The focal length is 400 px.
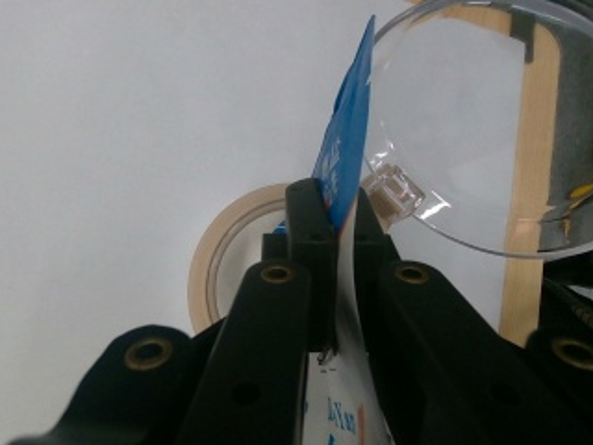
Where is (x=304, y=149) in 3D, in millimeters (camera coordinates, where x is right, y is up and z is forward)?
(5, 46, 256)

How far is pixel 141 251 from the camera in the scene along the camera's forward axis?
0.747 ft

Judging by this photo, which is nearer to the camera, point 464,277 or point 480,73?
point 464,277

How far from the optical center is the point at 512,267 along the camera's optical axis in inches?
10.97

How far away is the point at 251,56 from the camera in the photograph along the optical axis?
259 mm

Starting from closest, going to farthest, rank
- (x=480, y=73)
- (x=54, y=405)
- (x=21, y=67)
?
(x=54, y=405) → (x=21, y=67) → (x=480, y=73)

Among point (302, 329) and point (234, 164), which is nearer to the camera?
point (302, 329)

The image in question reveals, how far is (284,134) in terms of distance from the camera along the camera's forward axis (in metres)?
0.255

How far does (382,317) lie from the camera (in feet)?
0.248

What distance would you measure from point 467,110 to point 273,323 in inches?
10.68

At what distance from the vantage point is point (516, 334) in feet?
0.891

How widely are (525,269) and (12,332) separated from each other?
320 mm

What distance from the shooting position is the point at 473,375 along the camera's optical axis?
2.12 inches

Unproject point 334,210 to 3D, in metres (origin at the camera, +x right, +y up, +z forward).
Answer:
(0.009, 0.003, 0.095)

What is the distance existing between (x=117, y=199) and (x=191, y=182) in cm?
4.3

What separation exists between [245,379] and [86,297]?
0.198 metres

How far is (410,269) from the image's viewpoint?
0.262 ft
